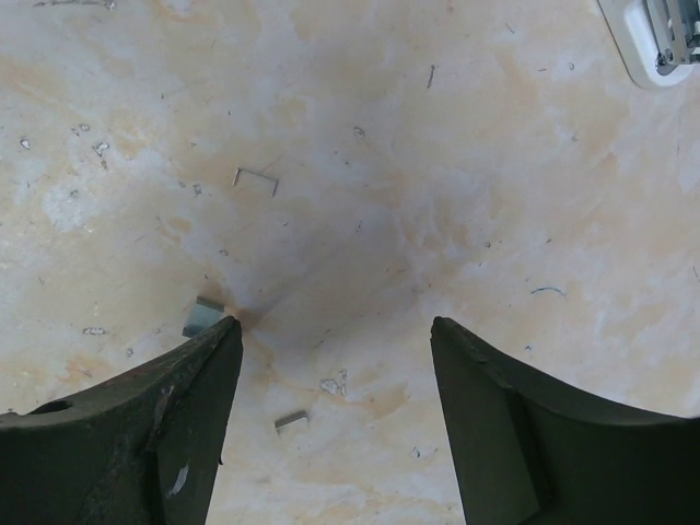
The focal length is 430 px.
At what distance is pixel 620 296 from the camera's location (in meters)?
0.198

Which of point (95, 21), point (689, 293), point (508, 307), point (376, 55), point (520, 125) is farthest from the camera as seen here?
point (689, 293)

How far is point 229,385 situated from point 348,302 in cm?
5.3

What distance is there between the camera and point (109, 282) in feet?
0.444

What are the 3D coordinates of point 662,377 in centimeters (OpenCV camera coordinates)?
(16.5, 5.9, 22.4)

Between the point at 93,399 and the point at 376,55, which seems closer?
the point at 93,399

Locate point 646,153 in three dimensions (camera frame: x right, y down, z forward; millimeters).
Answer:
(124, -47, 176)

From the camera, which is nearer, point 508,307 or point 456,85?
point 456,85

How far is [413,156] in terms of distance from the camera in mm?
149

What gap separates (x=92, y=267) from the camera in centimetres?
13.3

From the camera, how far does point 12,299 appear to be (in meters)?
0.129

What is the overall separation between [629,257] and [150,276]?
198 millimetres

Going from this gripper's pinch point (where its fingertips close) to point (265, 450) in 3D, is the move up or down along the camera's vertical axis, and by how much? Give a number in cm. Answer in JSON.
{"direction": "down", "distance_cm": 5.4}

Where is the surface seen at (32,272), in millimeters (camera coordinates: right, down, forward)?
(-96, 2, 128)

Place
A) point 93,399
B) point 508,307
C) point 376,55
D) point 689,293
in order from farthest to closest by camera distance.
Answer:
point 689,293 > point 508,307 > point 376,55 > point 93,399

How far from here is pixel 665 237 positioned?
194mm

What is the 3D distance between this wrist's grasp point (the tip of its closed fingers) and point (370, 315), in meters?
0.019

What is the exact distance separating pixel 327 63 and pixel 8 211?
0.339ft

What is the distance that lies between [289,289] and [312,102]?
0.207ft

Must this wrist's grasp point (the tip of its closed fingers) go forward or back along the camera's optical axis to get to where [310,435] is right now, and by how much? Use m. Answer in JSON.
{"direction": "forward", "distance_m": 0.026}

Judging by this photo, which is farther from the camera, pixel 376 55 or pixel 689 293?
pixel 689 293

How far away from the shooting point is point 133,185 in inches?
5.07

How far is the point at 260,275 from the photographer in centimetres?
14.8

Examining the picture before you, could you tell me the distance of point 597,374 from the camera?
0.687ft

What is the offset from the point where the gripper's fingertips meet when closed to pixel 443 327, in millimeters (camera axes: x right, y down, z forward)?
(32, -1, -17)

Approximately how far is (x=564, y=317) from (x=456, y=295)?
5.9cm

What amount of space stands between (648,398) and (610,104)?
0.519ft
